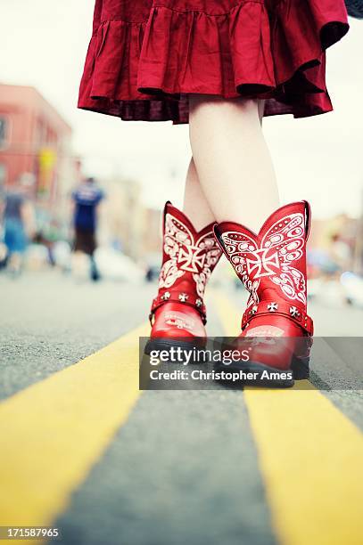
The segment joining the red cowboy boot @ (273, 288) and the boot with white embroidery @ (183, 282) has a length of 0.7 feet.
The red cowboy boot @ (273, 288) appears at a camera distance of 4.1 feet.
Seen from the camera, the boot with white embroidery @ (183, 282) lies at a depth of 4.6 feet.
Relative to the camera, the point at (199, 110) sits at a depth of 4.4 feet.
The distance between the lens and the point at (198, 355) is 4.3 feet.
